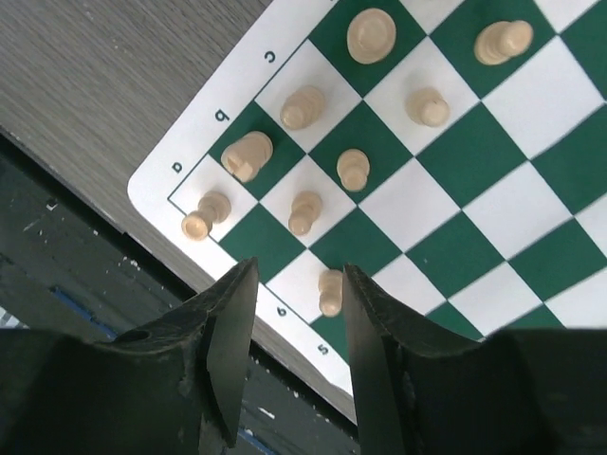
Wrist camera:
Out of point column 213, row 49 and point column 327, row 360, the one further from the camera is point column 327, row 360.
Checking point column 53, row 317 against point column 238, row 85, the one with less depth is point column 238, row 85.
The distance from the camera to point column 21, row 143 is 20.6 centimeters.
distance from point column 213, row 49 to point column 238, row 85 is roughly 1.9 centimeters
